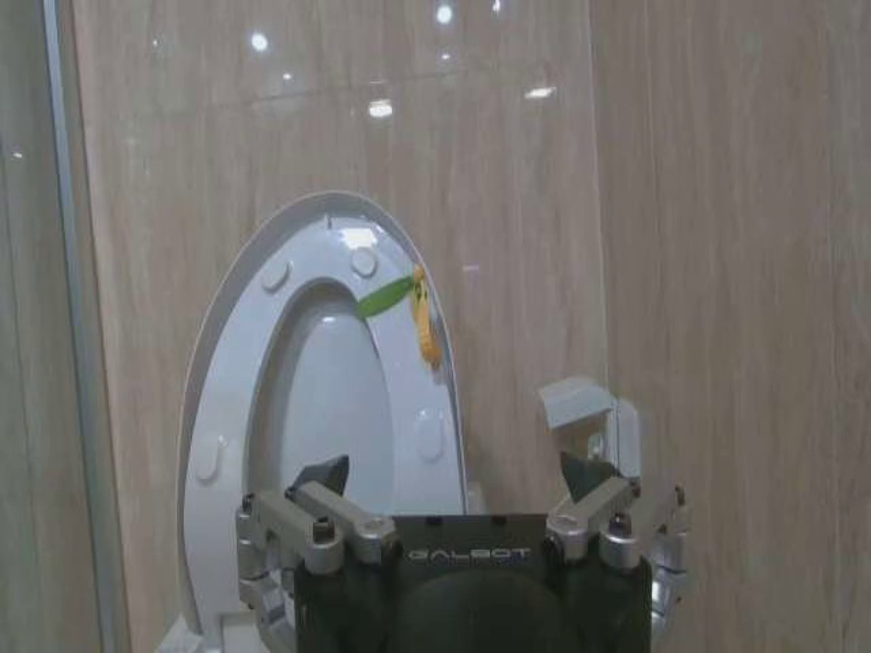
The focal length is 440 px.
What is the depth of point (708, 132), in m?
0.500
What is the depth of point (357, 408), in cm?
64.0
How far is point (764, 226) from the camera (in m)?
0.417
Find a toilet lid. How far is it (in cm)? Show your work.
Position in the image: (297, 381)
Edges: (181, 426), (456, 403)
Apparent span = sqrt((456 - 181)^2 + (426 - 403)^2) = 276 px
Actual span: about 38.3 cm
Depth = focal length * actual span / apparent span = 440 * 38.3 / 276 = 61.1 cm
